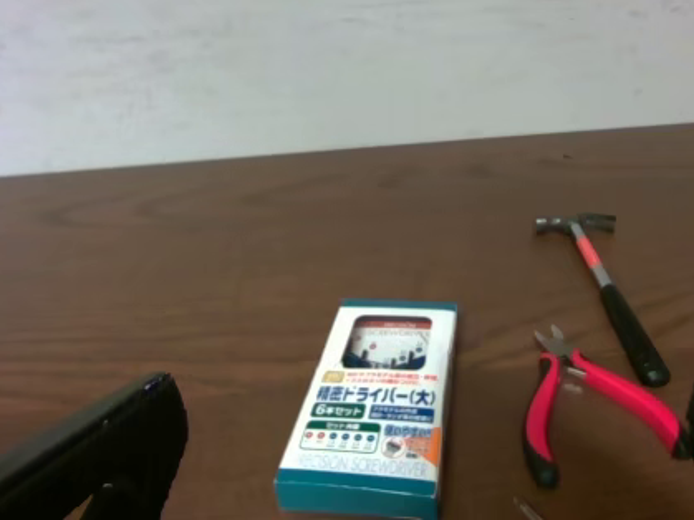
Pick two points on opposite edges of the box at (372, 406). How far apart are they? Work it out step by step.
Actual span: about 7.6 cm
Endpoints: (303, 400), (445, 414)
Apparent span = sqrt((445 - 303)^2 + (414 - 400)^2) = 143 px
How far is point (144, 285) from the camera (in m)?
0.415
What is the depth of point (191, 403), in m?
0.313
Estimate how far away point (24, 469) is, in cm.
6.1
